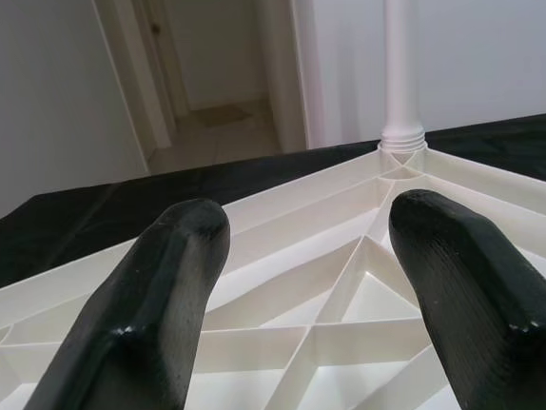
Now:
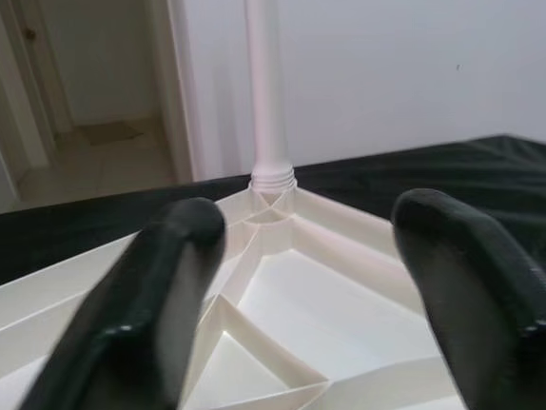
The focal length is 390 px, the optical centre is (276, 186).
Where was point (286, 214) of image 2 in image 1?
[420, 172]
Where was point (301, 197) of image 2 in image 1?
[433, 157]
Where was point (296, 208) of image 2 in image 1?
[427, 168]
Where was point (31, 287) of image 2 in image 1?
hidden
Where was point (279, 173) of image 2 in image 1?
[410, 134]
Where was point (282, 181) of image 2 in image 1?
[414, 141]
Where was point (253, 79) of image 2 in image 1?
[388, 38]
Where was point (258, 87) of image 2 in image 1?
[392, 46]
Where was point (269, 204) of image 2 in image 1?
[401, 162]
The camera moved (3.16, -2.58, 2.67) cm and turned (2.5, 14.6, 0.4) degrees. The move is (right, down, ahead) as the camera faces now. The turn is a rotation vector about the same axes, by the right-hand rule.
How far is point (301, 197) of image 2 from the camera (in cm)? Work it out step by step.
Same point in image 1: (433, 157)
Lens distortion: small
Without the rotation = (433, 157) rotated by (-2.5, -14.6, -0.4) degrees = (326, 175)
Disparity in x = 326 − 301 = 25 px
Pixels from centre = 326 − 276 = 50 px
Depth = (focal length × move right − pixels from centre × move ahead) / disparity = (390 × 3.16 − 50 × 2.67) / 25 = (1232.4 − 133.5) / 25 = 1098.9 / 25 = 44.0 cm
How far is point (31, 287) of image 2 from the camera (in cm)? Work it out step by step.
Same point in image 1: hidden, so can't triangulate
Depth by eye ≈ 29.0 cm
